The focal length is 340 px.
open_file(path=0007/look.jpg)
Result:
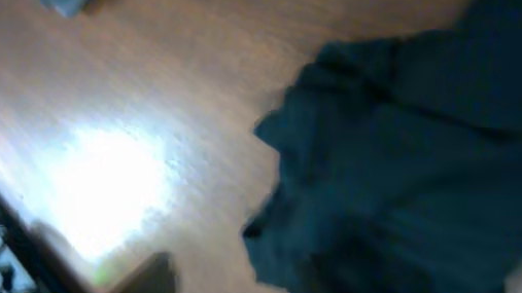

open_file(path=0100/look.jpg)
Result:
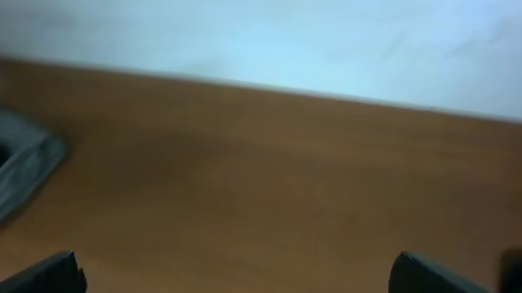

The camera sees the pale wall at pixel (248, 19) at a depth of 60 centimetres.
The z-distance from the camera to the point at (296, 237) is 52 centimetres.
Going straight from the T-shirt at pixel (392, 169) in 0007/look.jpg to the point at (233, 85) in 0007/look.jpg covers 13 centimetres.
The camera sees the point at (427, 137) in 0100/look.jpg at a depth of 63 centimetres.
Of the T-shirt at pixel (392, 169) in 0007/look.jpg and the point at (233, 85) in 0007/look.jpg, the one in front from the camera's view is the T-shirt at pixel (392, 169) in 0007/look.jpg.
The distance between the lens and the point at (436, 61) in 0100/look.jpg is 58 centimetres.
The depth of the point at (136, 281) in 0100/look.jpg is 48 centimetres.
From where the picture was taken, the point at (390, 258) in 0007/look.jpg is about 20 centimetres away.
